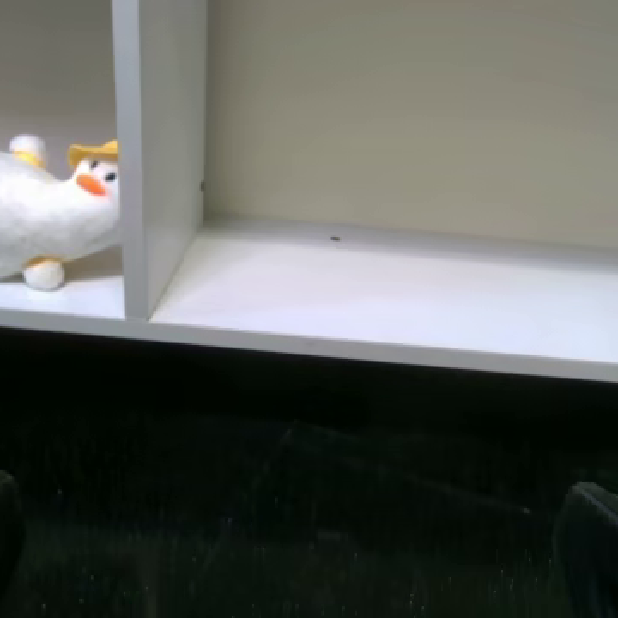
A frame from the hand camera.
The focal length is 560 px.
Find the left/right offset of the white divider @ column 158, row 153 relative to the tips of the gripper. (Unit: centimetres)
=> 7.8cm to the left, roughly.
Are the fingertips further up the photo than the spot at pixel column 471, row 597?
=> Yes.
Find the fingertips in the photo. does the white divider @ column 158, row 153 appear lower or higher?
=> The white divider @ column 158, row 153 is higher in the photo.
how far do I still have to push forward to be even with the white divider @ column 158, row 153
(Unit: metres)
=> I'd say 0.240m.
